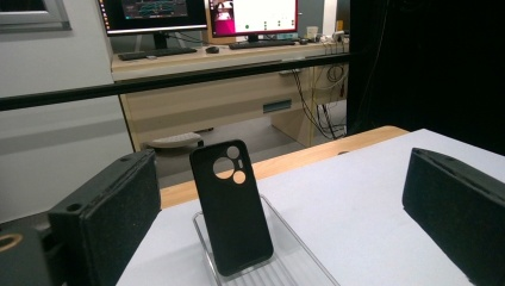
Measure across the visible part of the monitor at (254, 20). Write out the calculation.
True size ≈ 59.5 cm
Edge pixels: (211, 20), (297, 20)
Apparent size = 297 − 211 = 86 px
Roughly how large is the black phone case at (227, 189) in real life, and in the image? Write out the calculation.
True size ≈ 16.5 cm
Edge pixels: (216, 144), (247, 267)
Apparent size = √((247 − 216)² + (267 − 144)²) = 127 px
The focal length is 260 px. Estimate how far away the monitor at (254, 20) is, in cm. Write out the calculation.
Depth = focal length × true size / apparent size = 260 × 59.5 / 86 = 179.9 cm
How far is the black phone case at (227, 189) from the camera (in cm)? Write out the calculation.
Depth = focal length × true size / apparent size = 260 × 16.5 / 127 = 33.8 cm
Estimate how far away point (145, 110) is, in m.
1.383
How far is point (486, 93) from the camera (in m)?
1.085
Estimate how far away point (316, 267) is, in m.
0.259
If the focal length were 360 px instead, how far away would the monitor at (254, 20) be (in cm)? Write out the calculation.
Depth = focal length × true size / apparent size = 360 × 59.5 / 86 = 249.1 cm
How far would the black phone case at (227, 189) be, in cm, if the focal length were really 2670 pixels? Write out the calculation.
Depth = focal length × true size / apparent size = 2670 × 16.5 / 127 = 346.9 cm
